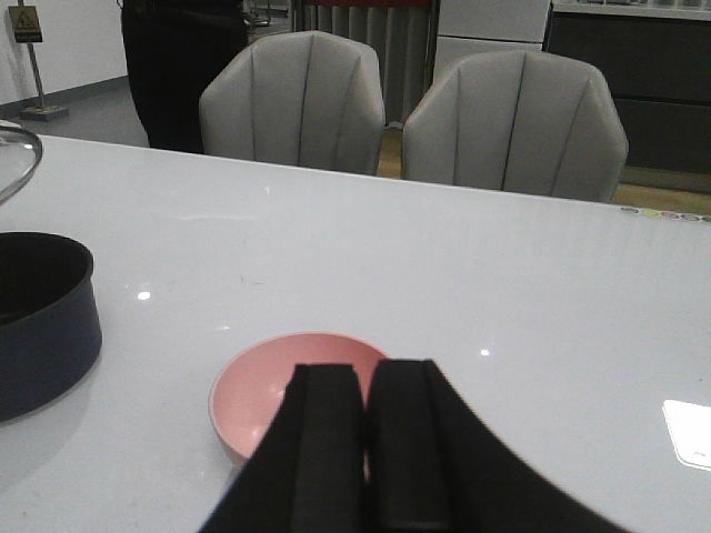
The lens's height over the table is 12.1in.
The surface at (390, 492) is 9.7in above the table.
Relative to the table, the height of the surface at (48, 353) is 1.9in.
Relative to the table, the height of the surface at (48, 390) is 0.7in.
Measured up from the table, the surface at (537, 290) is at 0.0in.
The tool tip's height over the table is 8.9in.
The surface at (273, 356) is 1.9in above the table.
